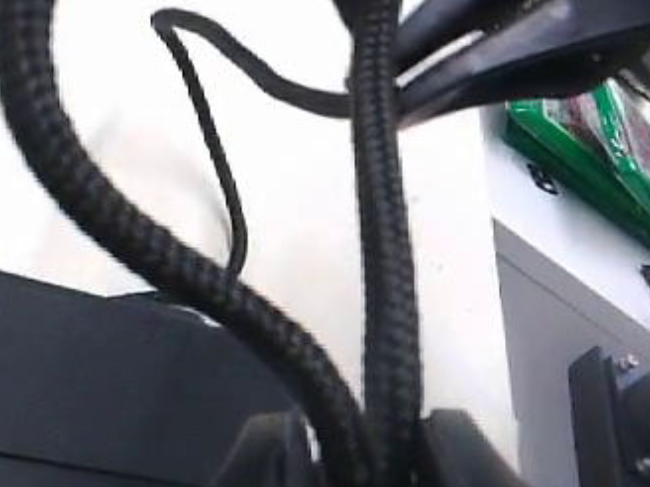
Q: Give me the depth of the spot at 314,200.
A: 516 millimetres
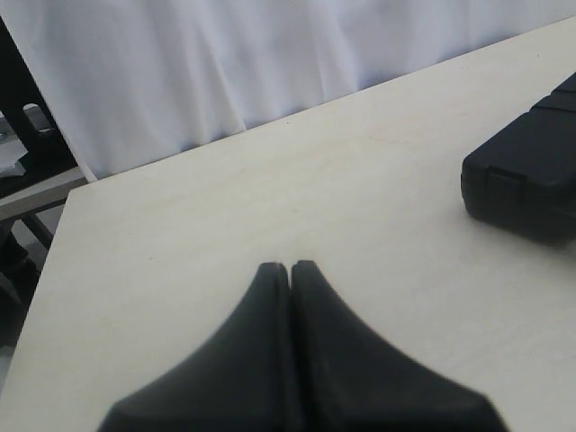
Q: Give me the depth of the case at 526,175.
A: 346 millimetres
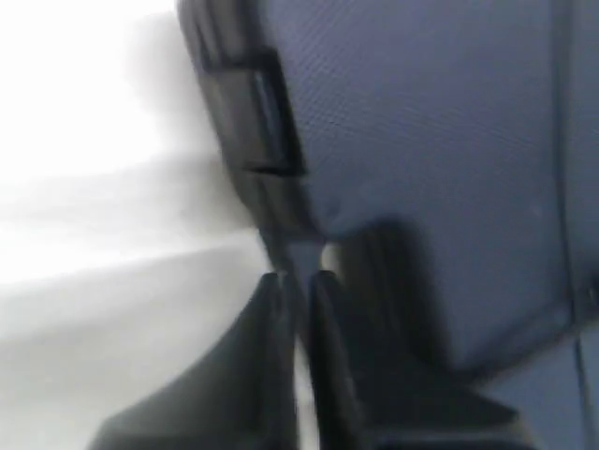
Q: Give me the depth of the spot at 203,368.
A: 73 millimetres
